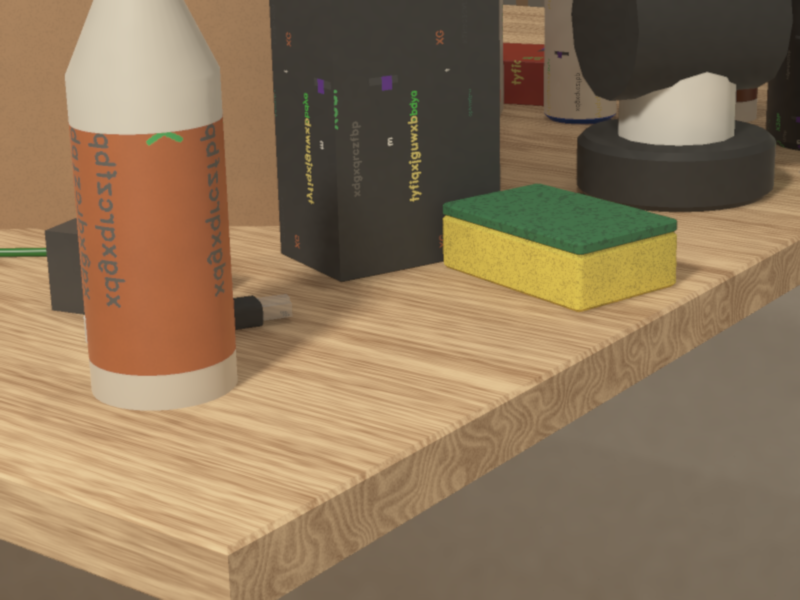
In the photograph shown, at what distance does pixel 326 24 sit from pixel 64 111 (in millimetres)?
203

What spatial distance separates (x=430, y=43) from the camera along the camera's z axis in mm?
819

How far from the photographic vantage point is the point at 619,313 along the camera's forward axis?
2.523 ft

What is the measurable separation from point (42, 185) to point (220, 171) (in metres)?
0.307

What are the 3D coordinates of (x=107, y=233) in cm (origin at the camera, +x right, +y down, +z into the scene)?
(-11.5, -2.6, 64.4)

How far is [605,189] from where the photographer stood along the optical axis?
3.142 ft

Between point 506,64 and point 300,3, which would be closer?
point 300,3

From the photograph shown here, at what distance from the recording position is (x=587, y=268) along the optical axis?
2.511ft

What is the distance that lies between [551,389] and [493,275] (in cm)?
12.9

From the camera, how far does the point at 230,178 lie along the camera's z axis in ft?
3.042

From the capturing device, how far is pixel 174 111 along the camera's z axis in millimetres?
630

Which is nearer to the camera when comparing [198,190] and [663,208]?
[198,190]

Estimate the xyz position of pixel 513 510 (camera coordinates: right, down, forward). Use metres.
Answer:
(0.155, 0.288, 2.237)

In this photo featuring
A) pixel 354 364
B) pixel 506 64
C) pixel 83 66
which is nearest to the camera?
pixel 83 66

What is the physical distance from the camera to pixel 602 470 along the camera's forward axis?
2.359 m

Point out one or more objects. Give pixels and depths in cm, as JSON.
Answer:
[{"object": "sponge", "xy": [560, 245], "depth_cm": 76.9}]

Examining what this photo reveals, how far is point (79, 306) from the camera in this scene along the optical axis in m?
0.785

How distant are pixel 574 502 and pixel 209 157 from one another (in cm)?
167.5
